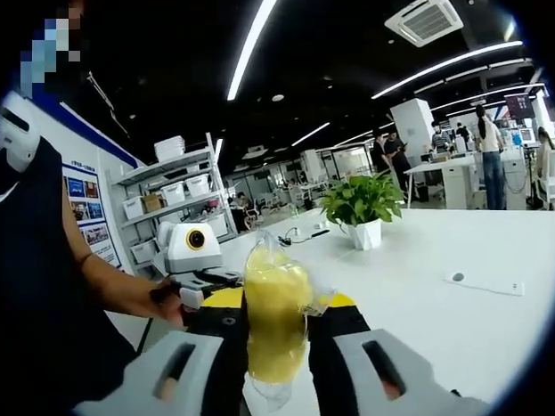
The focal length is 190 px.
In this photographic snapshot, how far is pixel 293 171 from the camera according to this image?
6203 millimetres

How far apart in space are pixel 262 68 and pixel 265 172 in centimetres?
402.9

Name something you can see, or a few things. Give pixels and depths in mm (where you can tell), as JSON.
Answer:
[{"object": "clear plastic bag", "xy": [314, 299]}, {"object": "yellow silicone block", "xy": [274, 322], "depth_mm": 95}, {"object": "potted green plant", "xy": [358, 207], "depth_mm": 638}, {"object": "flat white strip", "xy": [484, 282]}, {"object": "wide white table", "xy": [454, 255]}]

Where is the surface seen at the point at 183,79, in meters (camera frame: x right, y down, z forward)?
(-1.302, -1.768, 1.903)

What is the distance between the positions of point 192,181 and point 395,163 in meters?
3.60

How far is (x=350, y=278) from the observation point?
0.59 m

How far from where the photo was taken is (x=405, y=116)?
3.85 meters

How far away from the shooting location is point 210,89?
2.40 metres

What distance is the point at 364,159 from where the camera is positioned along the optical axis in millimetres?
5202

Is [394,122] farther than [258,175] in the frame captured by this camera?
No

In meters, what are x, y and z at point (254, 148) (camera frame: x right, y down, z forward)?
(-0.735, -1.896, 5.740)

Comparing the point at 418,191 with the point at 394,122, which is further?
the point at 394,122

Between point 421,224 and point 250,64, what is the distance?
107.09 inches

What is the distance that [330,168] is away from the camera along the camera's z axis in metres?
5.69

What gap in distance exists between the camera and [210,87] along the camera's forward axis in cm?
234.7

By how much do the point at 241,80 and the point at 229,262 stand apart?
2.43 metres

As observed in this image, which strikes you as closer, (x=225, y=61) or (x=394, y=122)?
(x=225, y=61)

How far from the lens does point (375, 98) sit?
12.018 ft
